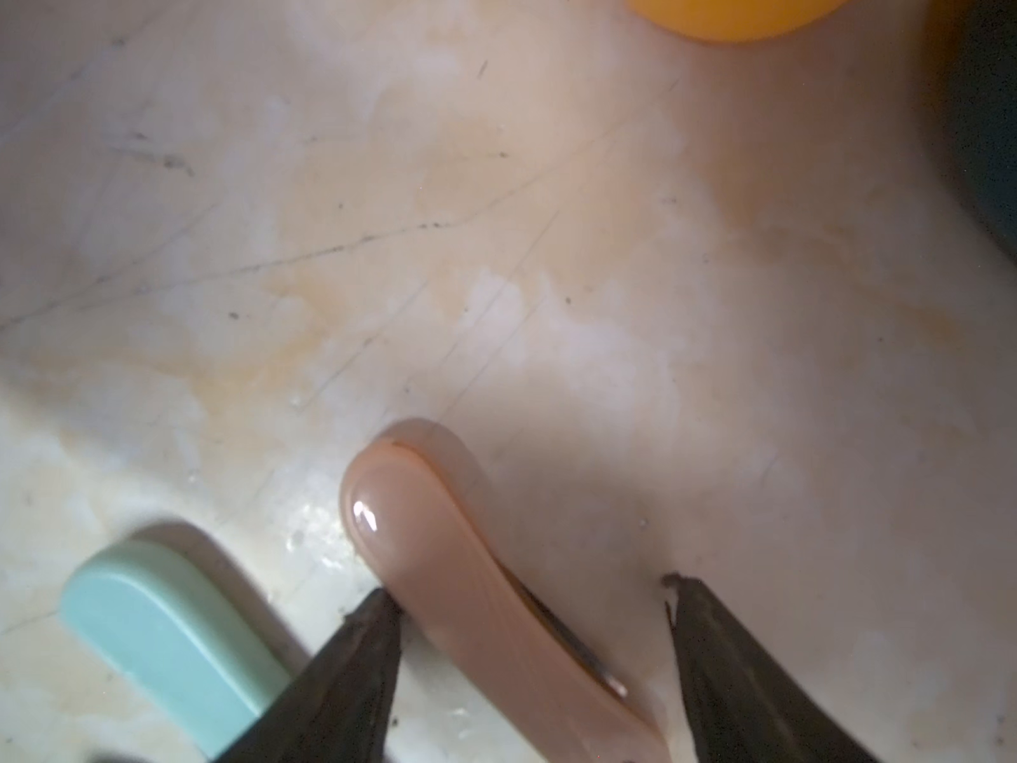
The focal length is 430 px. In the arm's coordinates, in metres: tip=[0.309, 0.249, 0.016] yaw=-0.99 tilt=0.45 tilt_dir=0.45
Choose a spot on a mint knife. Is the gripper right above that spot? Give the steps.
Mint knife: at (164, 635)
Going straight down, the gripper lands at: (530, 620)
Gap right in the image ≈ -0.078 m
Gap up in the image ≈ 0.000 m
Image right, in the arm's axes = (cos(yaw), sin(yaw)) = (cos(-0.99), sin(-0.99)) = (0.549, -0.836)
Image up, in the arm's axes = (-sin(yaw), cos(yaw)) = (0.836, 0.549)
Move = gap right * image right + gap up * image up = -0.078 * (0.549, -0.836) + 0.000 * (0.836, 0.549) = (-0.043, 0.065) m
Target = tip + move = (0.309, 0.249) + (-0.043, 0.065) = (0.266, 0.314) m
Length of the move = sqrt((-0.043)^2 + 0.065^2) = 0.078 m
Lined up (within 0.02 m)? 0.078 >= 0.02, so no
